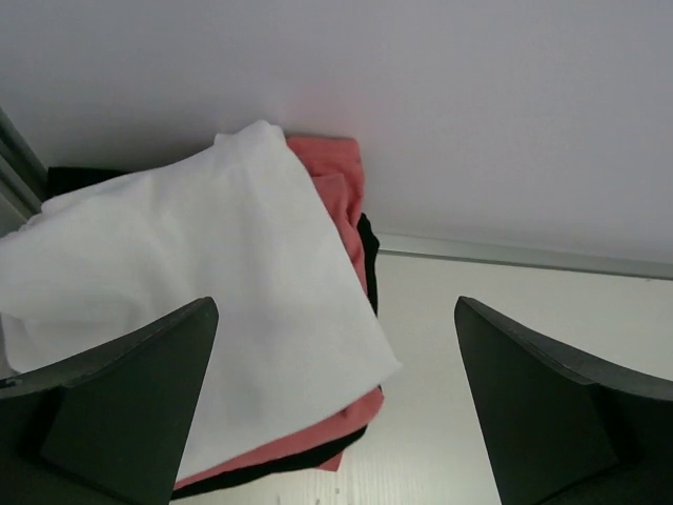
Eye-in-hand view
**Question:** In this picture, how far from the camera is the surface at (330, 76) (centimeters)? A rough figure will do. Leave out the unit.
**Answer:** 28

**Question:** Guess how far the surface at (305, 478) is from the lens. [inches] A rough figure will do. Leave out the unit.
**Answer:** 15

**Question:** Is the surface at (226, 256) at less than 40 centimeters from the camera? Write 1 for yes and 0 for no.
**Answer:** 1

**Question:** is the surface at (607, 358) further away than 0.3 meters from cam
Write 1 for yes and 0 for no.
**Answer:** 1

